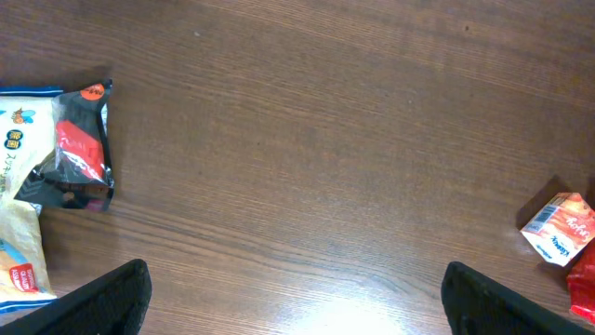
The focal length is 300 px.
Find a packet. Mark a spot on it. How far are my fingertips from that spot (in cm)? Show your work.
Where the fingertips would meet: at (294, 277), depth ≈ 9.5 cm
Packet: at (559, 232), depth ≈ 35.9 cm
Ahead = object depth − fingertip depth = 35.9 − 9.5 = 26.4 cm
Right of the fingertips ≈ 31.8 cm
Down from the fingertips ≈ 4.4 cm
Total distance = √(ahead² + right² + down²) = √(26.4² + 31.8² + 4.4²) = 41.6 cm
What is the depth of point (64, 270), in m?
0.320
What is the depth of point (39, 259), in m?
0.291
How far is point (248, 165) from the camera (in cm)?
34.3
